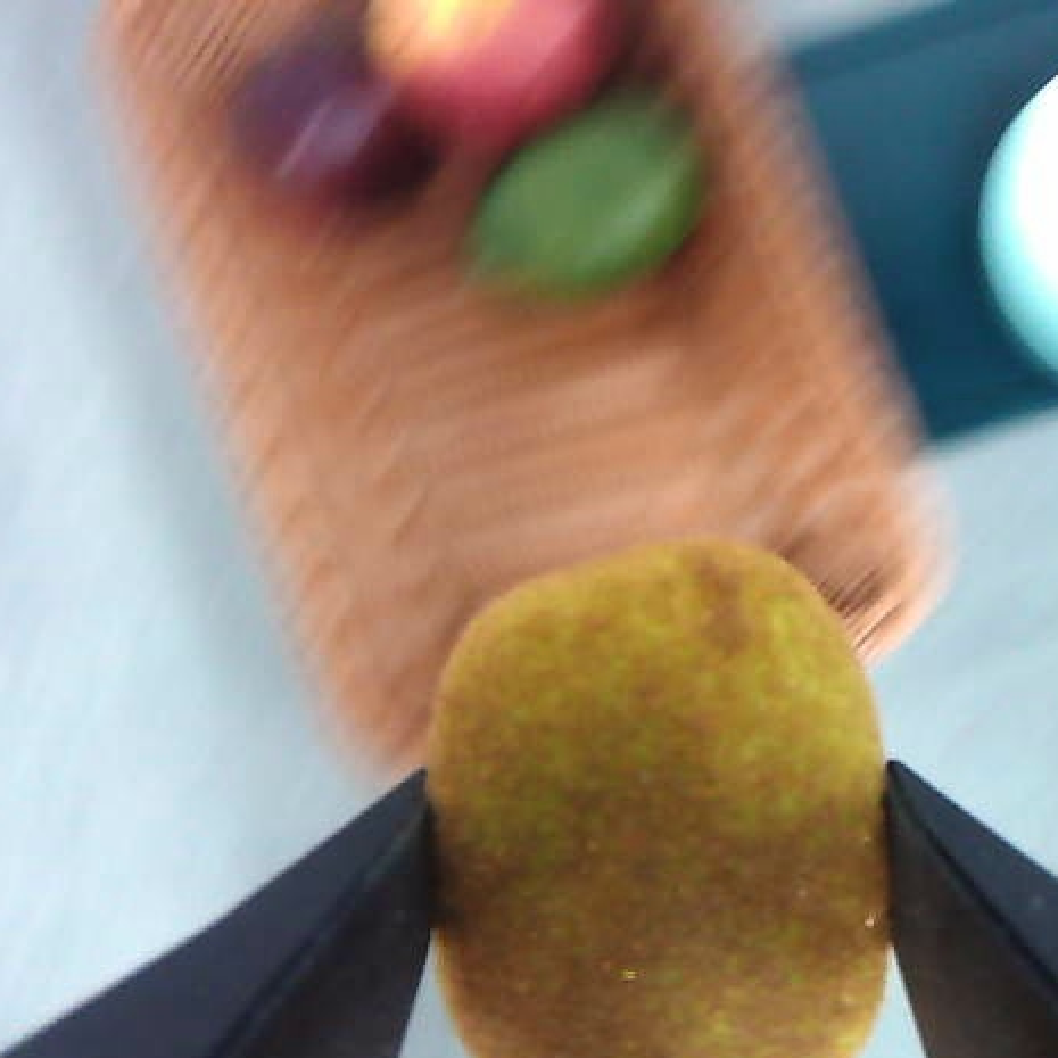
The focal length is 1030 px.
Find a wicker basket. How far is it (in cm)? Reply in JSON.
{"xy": [531, 433], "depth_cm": 36.9}
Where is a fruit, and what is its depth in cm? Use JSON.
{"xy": [654, 817], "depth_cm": 10.8}
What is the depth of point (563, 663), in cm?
11.3
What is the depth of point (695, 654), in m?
0.11
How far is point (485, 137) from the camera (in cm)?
37.4
